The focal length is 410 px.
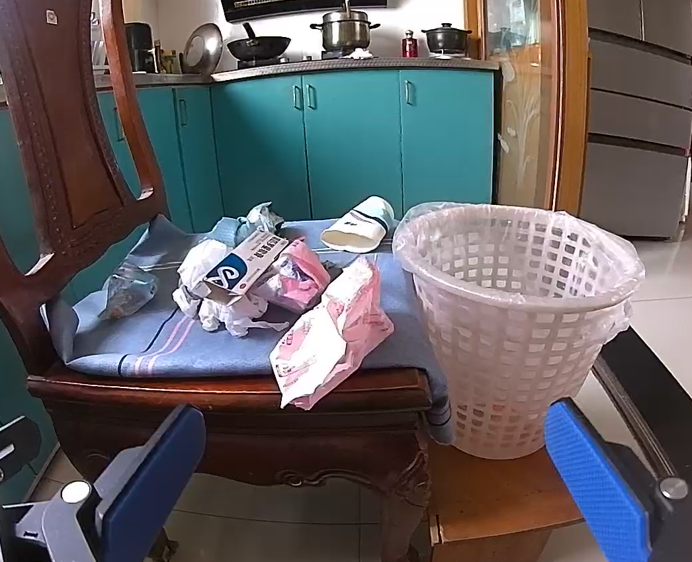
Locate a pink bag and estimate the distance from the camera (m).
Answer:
(298, 276), 0.381 m

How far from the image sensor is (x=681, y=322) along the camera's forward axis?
1.021 meters

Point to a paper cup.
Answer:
(360, 227)

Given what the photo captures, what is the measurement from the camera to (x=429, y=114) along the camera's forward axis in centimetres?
163.2

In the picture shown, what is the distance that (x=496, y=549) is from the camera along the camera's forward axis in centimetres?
41.0

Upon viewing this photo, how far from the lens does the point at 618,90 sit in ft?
4.365

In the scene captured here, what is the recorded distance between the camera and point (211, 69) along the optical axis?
67.78 inches

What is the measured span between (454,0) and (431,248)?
2025 mm

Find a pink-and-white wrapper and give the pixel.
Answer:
(334,332)

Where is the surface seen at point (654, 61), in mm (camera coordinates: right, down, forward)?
(1363, -1015, 1237)

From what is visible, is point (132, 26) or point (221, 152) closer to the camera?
point (132, 26)

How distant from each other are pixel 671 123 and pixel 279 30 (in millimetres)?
2010

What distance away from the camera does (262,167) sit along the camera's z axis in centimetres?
176.4

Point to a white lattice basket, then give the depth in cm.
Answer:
(519, 322), 32.7 cm

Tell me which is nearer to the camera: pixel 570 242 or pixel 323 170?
pixel 570 242

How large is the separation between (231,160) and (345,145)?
1.722 feet

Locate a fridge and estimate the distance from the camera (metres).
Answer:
[638, 78], 1.288 metres

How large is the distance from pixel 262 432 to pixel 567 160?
136.8 centimetres

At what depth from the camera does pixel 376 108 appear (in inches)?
64.38

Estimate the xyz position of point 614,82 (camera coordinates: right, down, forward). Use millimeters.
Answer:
(1134, -870, 1320)

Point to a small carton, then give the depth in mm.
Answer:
[245, 263], 382 mm

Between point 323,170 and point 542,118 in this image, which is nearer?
point 542,118

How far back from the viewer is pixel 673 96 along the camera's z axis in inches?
50.81
